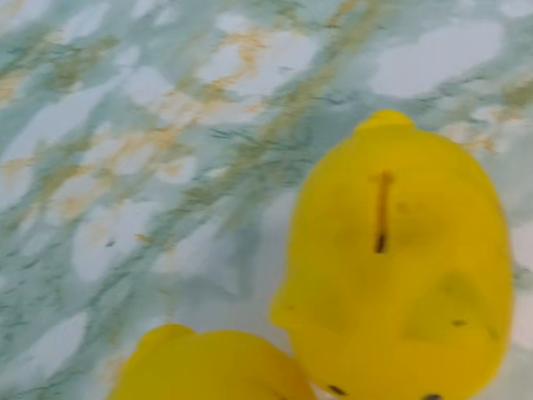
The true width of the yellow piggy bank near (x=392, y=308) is 99 mm.
